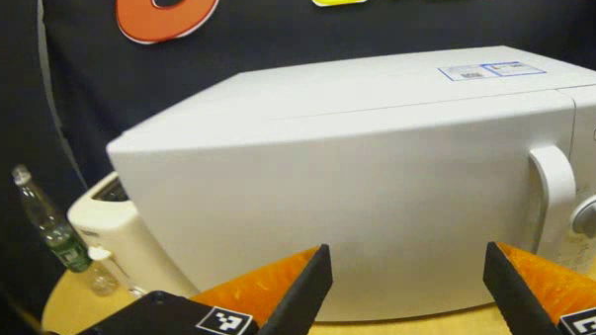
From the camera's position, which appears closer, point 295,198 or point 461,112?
point 461,112

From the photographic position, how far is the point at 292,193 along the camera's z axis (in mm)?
196

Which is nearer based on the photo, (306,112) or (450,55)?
(306,112)

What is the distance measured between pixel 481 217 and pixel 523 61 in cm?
19.1

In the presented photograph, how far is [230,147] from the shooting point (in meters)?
0.19

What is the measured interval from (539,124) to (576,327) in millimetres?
142

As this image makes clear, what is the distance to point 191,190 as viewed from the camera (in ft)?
0.70

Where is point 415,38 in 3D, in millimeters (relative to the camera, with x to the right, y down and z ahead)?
(204, -268, 499)

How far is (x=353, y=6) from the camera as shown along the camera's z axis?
493 millimetres

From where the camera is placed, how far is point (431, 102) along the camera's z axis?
0.555ft

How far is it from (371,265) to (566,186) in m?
0.15

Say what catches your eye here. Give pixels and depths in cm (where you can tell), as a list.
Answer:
- round knob (592, 217): 16.2 cm
- white microwave (380, 187): 18.2 cm
- bottle (47, 222)
- white appliance (113, 231)
- handle (555, 202): 14.1 cm

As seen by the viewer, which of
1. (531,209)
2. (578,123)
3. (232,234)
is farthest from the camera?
(232,234)

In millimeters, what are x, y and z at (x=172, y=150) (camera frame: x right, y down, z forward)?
(-85, -8, 200)

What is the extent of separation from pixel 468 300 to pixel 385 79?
245 mm

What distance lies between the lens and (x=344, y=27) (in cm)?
51.3

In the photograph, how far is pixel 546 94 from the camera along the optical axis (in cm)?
14.5

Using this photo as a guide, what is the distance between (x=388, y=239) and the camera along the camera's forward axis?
8.08 inches
